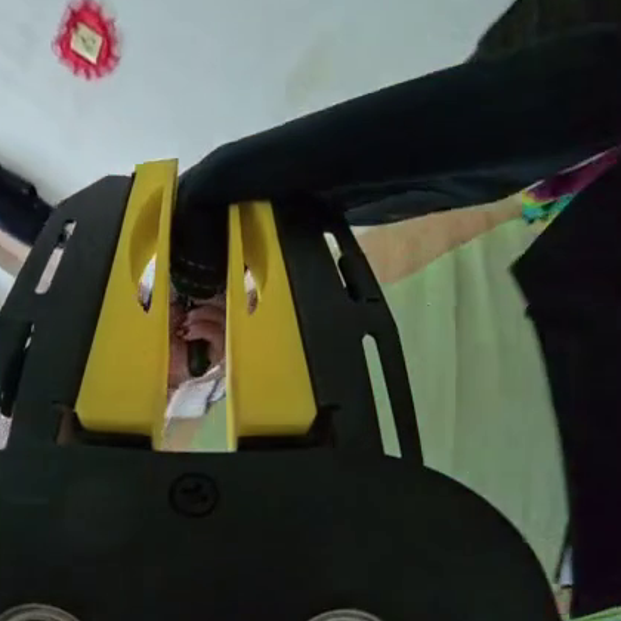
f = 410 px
The distance between the lens and the surface at [129, 76] is 1193 millimeters.
The extra depth of the surface at [439, 268] over the surface at [444, 447] is 334 millimeters.
Of the surface at [503, 345] and the surface at [139, 98], the camera is closer to the surface at [503, 345].
The distance between the camera and the surface at [127, 9] comes out to 962 millimeters.
From the viewpoint of this photo, the surface at [127, 36] is 1049 millimeters away.
